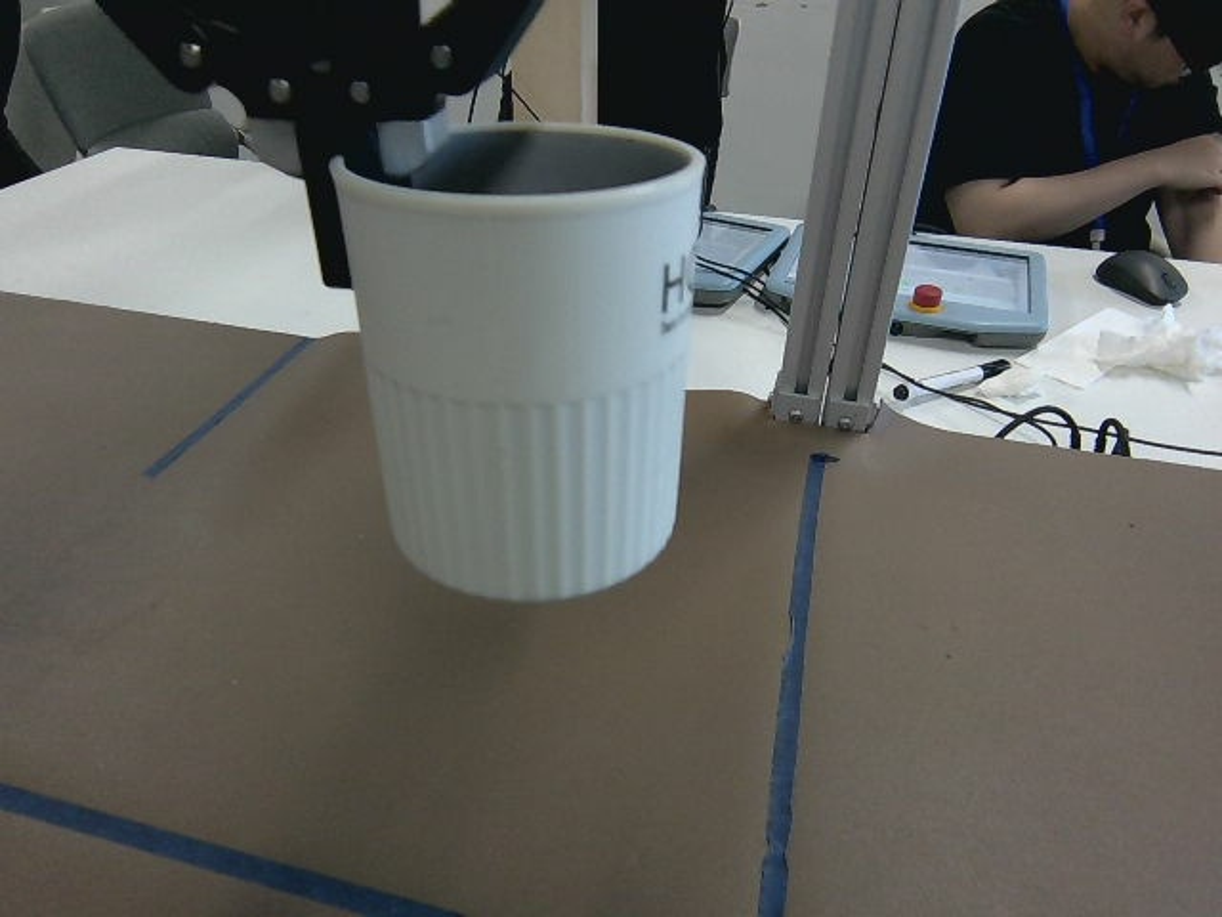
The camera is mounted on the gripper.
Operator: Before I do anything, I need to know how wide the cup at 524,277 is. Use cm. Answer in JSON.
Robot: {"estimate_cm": 7.8}
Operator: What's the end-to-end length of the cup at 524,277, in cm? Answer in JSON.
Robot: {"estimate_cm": 12.6}
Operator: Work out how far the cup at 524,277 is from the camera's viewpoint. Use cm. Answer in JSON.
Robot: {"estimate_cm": 18.5}
